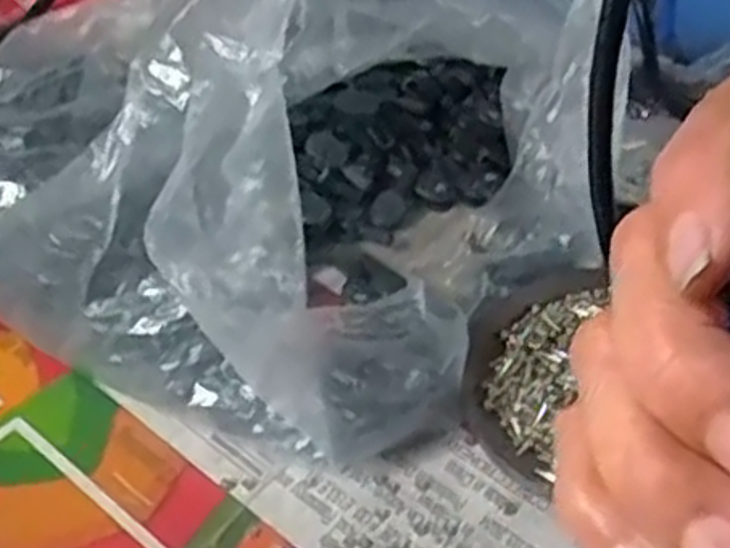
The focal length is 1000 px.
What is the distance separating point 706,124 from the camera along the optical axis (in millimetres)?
155

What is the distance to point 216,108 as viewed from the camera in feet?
1.125

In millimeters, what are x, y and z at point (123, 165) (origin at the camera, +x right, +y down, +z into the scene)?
(-84, -38, 369)

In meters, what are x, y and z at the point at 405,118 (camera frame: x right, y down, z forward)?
(0.020, -0.074, 0.484)

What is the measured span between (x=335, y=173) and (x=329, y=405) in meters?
0.141

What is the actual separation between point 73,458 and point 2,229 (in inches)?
3.75

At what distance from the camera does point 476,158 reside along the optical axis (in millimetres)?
472

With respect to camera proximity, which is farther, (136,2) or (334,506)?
(136,2)

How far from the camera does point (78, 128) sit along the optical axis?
462mm

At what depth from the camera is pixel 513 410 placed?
1.121 feet

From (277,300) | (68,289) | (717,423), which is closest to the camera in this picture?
(717,423)

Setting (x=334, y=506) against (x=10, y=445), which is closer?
(x=334, y=506)

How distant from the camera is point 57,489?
0.358m

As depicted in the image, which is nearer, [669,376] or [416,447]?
[669,376]

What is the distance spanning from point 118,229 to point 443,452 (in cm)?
13.8

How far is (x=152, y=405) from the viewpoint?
0.377 metres

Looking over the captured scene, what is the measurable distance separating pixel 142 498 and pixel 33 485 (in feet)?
0.130

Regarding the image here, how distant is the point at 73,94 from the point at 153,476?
0.196 m

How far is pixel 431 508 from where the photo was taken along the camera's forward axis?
0.334 m

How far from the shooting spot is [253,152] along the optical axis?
0.366 meters

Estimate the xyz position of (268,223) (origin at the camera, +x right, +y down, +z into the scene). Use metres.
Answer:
(-0.032, -0.017, 0.352)

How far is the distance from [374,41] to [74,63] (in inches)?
5.32

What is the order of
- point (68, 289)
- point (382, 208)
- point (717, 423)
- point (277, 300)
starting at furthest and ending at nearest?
point (382, 208) → point (68, 289) → point (277, 300) → point (717, 423)
